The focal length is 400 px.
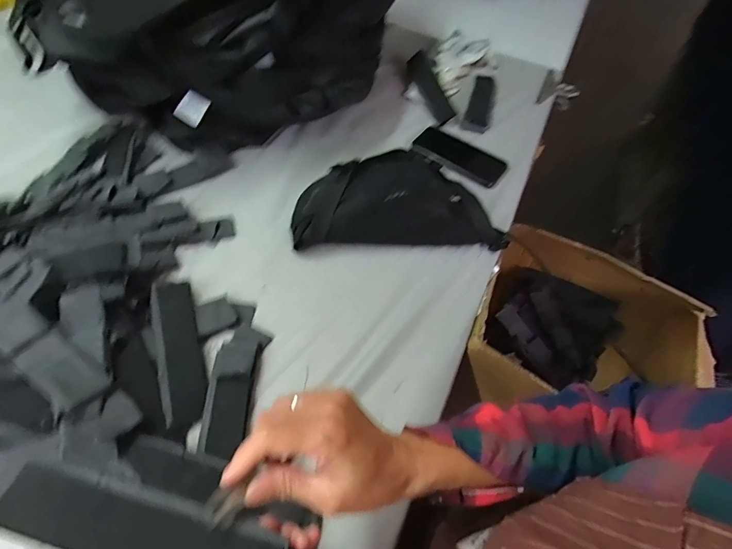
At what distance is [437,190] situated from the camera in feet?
1.928

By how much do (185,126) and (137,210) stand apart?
16.5 cm

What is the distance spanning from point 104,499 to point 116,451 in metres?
0.150

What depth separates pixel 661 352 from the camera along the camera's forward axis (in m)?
0.975

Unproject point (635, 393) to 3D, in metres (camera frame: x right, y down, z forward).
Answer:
(0.231, 0.102, 0.344)

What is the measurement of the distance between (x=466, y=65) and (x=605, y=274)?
0.543 meters

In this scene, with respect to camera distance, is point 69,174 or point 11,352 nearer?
point 11,352

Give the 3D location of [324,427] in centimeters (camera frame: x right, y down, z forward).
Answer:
(-2.7, 10.1, 26.5)

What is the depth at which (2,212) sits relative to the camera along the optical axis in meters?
0.515

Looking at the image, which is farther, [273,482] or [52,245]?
[52,245]

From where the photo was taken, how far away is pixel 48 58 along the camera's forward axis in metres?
0.563

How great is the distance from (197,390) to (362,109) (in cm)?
56.2

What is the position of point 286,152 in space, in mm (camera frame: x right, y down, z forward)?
(-140, -215, 711)

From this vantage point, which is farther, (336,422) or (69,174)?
(69,174)

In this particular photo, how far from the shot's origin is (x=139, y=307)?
49.4cm

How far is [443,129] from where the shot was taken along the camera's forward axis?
2.448 feet

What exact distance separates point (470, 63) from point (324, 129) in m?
0.356

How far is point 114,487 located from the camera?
264 millimetres

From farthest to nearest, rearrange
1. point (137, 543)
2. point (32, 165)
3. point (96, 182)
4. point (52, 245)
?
point (32, 165) > point (96, 182) > point (52, 245) > point (137, 543)

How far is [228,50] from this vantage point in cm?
53.1

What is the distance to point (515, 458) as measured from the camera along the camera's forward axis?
313mm

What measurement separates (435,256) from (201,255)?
13.19 inches

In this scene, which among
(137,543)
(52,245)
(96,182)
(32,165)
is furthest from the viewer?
(32,165)
